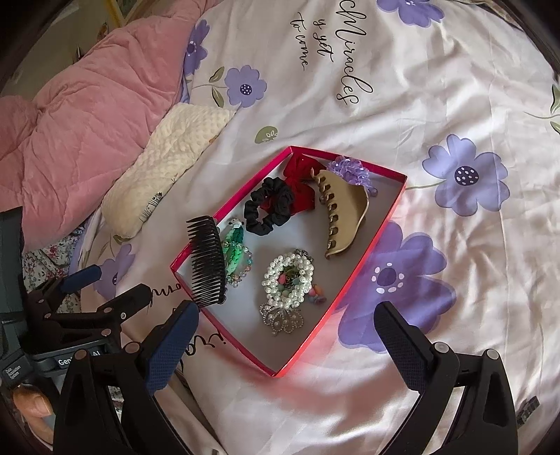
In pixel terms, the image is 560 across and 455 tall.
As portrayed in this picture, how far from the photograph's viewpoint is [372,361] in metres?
0.170

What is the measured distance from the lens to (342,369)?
0.173m

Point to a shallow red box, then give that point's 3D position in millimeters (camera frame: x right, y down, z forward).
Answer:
[371, 245], at (92, 5, 214)

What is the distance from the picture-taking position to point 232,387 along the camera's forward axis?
0.519 ft

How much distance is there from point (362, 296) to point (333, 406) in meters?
0.116

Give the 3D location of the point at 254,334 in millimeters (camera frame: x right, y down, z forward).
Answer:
(-32, 101, 216)

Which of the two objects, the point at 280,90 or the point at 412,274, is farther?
the point at 280,90

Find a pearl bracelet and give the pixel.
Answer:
[289, 277]

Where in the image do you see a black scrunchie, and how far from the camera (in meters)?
(269, 204), 0.297 meters

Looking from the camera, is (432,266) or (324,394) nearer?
(324,394)

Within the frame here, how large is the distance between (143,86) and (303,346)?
28.73 inches

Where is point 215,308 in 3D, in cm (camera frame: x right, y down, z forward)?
(-8.5, 8.3, 24.7)

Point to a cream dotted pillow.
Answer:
[164, 164]

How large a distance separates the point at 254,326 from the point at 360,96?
432mm

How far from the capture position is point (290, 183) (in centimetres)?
31.3

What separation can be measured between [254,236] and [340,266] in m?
0.127

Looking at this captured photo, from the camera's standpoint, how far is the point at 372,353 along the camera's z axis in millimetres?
174

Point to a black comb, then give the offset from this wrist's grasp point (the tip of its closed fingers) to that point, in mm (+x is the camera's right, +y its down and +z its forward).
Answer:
(207, 261), offset (-99, -10, 134)

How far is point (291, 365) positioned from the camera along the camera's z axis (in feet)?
0.592

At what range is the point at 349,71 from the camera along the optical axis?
317mm

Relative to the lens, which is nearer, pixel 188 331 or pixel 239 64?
pixel 188 331

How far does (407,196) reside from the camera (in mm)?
271

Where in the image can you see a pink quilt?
[70, 132]
